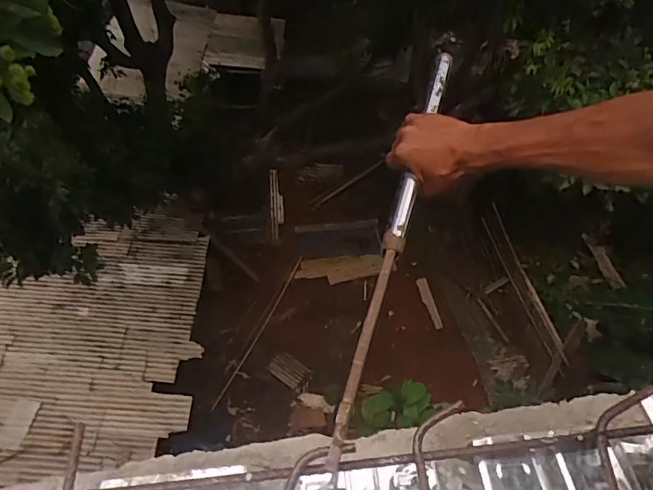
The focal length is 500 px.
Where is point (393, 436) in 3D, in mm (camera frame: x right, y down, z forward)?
(70, 198, 517)

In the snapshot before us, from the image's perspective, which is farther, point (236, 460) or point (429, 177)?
point (429, 177)

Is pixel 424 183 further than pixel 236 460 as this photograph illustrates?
Yes

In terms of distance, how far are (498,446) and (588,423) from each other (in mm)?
135

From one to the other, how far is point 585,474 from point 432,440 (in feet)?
0.455

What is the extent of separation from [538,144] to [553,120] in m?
0.026

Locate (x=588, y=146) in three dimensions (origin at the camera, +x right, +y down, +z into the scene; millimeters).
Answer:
(235, -88, 450)

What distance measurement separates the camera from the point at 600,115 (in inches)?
17.52

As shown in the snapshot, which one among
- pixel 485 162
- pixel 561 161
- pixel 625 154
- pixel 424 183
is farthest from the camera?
pixel 424 183

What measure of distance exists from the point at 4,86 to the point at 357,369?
3.431ft

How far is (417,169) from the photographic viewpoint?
1.924 feet

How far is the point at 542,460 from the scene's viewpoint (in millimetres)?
463

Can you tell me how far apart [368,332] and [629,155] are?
0.896 feet

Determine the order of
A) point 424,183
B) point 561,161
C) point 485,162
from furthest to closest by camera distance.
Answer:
point 424,183
point 485,162
point 561,161

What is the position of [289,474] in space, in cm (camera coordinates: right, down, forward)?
(-3.1, 19.6, 42.9)

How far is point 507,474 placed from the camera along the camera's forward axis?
451 millimetres

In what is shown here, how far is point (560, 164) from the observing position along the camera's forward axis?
0.483 metres

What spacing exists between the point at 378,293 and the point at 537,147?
8.28 inches

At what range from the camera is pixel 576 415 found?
534 millimetres

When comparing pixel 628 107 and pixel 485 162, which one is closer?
pixel 628 107

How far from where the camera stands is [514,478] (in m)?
0.448

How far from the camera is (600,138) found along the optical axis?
1.445 ft

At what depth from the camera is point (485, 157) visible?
1.753ft
